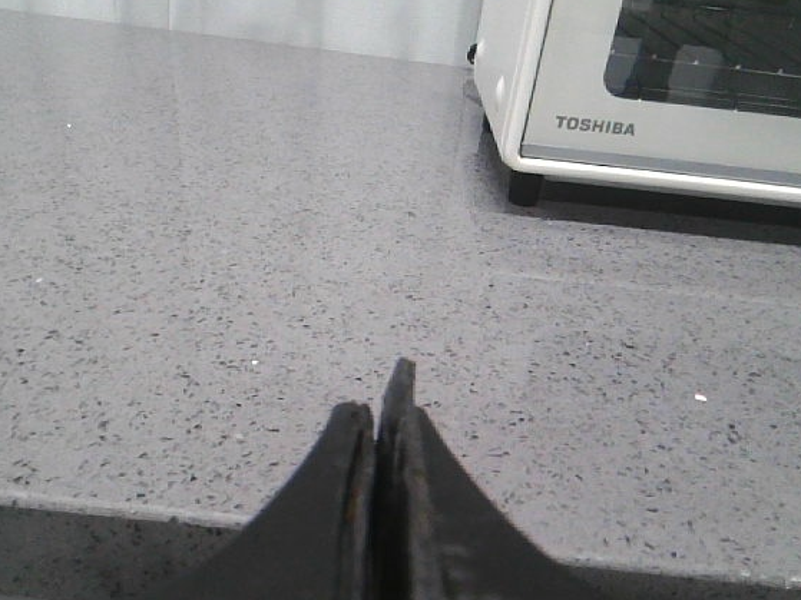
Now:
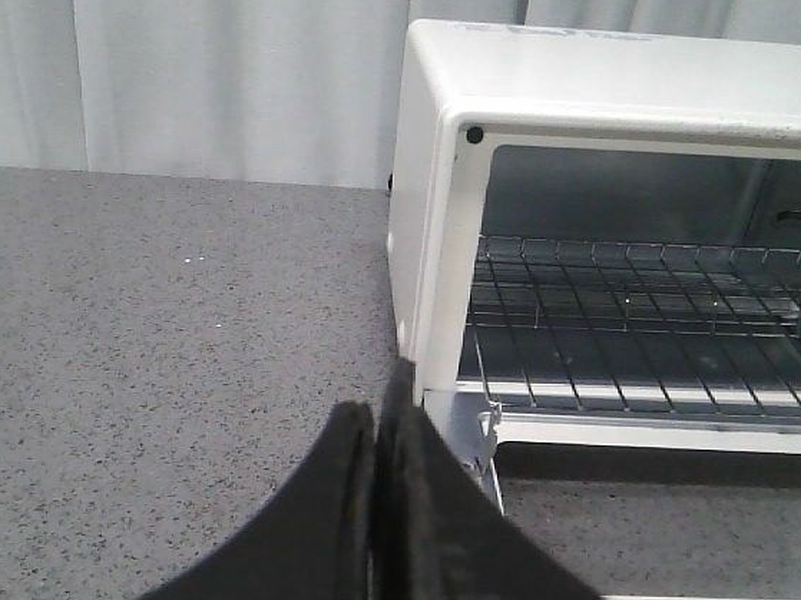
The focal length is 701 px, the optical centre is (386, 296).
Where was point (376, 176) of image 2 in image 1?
[455, 51]
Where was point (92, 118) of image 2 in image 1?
out of view
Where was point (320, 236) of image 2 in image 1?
[398, 87]
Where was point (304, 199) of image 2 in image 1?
[381, 65]
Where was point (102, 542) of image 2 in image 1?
[186, 232]
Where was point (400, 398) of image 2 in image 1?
on the gripper
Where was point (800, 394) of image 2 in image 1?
out of view
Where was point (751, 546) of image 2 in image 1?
out of view
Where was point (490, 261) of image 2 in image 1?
hidden
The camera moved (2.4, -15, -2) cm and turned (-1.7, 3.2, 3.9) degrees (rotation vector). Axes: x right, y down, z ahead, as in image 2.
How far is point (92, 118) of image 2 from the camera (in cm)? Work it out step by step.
In image 1: out of view, so can't triangulate
Depth by eye ≈ 70.3 cm
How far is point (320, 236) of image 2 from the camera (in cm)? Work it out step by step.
In image 1: (398, 87)
Lens distortion: small
Without the rotation = (398, 87) rotated by (1.7, -3.2, -3.9) degrees = (344, 65)
Disparity in y = 65 - 236 = -171 px
Pixels from centre = 65 - 296 = -231 px
Depth = (focal length · move down - pixels from centre · move ahead) / disparity = (701 · (-15) - (-231) · (-2)) / (-171) = (-10515 - 462) / (-171) = -10977 / (-171) = 64.2 cm
